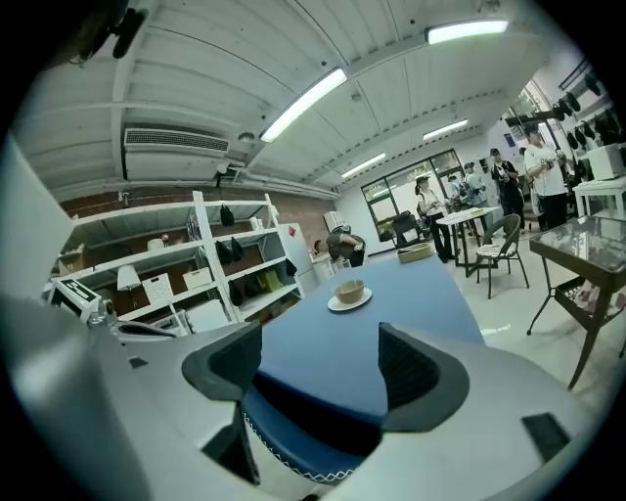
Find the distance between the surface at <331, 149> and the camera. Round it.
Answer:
284 cm from the camera.
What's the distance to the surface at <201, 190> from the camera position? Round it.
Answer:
I'd estimate 189 cm.
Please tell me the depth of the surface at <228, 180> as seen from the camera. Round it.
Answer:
Around 214 cm.
